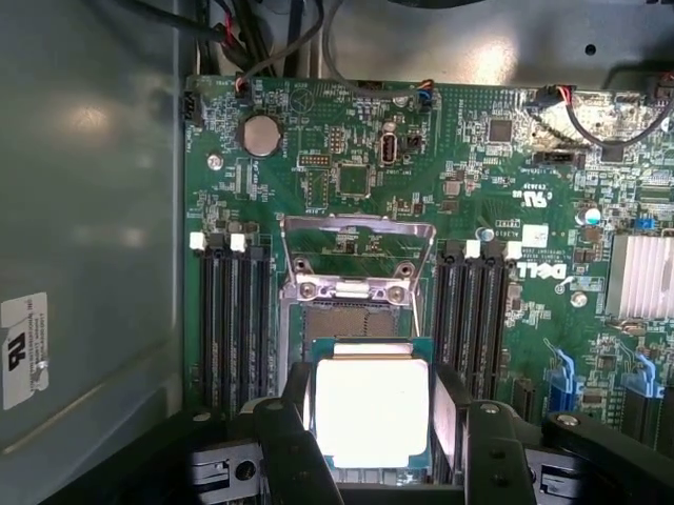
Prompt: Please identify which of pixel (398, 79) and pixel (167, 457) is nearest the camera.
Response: Pixel (167, 457)

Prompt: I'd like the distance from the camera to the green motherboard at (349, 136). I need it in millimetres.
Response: 212 millimetres

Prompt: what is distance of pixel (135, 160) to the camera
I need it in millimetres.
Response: 172 millimetres

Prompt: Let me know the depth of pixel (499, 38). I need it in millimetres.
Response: 217 millimetres

